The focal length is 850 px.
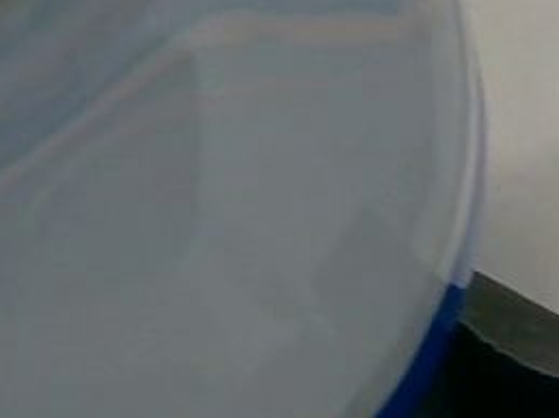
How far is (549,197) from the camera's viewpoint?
0.21 m

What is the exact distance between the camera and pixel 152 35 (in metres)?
0.22

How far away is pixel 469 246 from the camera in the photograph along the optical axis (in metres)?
0.21

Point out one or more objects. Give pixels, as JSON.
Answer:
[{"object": "water bottle", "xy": [5, 294]}]

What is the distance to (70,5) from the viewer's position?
8.60 inches

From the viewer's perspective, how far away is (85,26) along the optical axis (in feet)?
0.71

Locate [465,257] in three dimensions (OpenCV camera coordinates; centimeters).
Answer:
(4.3, 1.1, 20.8)

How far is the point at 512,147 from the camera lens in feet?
0.70

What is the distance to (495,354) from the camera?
0.08 meters

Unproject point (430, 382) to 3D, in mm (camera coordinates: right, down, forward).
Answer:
(14, 16, 84)

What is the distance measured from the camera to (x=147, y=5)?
22.2 centimetres
